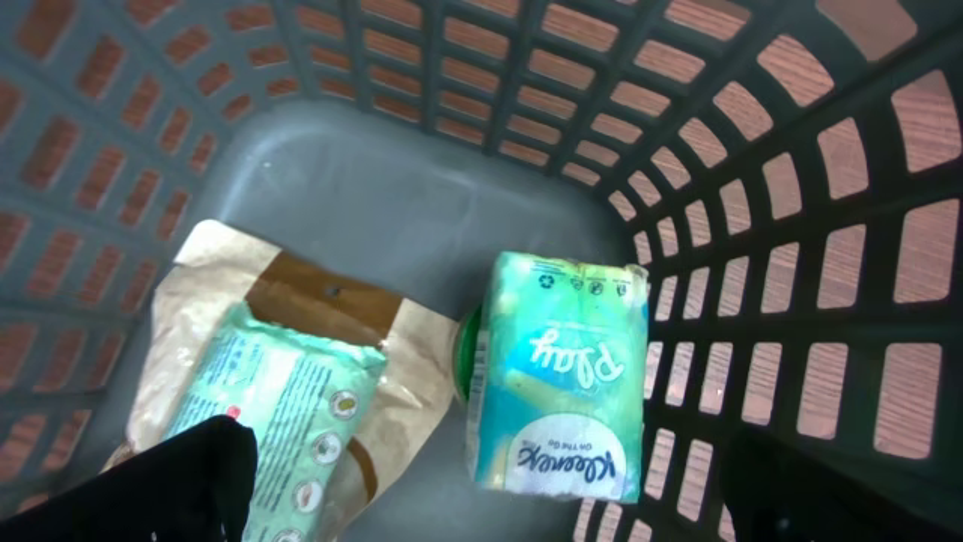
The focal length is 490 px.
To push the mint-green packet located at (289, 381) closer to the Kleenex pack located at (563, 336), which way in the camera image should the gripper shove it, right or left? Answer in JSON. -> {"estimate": "right"}
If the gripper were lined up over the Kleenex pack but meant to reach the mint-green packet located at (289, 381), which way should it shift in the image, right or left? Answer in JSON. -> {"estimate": "left"}
